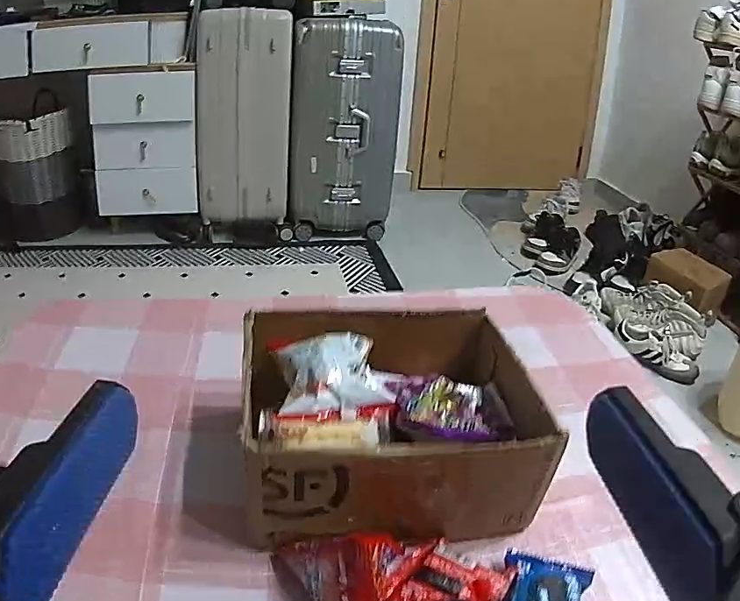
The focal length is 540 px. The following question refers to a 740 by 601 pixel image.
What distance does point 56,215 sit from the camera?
161.6 cm

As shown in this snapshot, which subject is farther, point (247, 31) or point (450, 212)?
point (450, 212)

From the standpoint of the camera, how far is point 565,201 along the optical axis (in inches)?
85.25

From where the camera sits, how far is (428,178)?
2373 millimetres

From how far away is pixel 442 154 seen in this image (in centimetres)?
232.7

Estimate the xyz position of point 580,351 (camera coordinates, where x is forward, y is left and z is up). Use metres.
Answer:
(0.580, -0.238, -0.063)

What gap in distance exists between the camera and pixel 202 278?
1543 millimetres

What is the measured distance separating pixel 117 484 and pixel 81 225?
1.663m

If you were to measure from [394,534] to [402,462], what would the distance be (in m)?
0.076

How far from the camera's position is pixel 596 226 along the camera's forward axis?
6.314ft

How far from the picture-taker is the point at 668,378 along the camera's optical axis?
1.251m

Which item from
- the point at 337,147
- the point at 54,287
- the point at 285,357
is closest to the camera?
the point at 285,357

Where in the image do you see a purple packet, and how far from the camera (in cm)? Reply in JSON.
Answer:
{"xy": [453, 409], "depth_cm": 36.3}

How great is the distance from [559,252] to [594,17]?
1272mm

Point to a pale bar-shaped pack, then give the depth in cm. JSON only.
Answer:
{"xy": [327, 433], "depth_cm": 34.7}

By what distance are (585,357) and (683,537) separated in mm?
537

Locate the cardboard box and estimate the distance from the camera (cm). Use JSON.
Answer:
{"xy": [401, 487], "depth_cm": 31.5}

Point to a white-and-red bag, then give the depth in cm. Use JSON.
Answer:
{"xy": [327, 373], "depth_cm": 37.2}

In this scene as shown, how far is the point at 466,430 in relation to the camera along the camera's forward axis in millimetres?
357

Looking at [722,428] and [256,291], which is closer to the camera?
[722,428]

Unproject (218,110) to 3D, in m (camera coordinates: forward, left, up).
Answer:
(1.547, 0.469, 0.578)
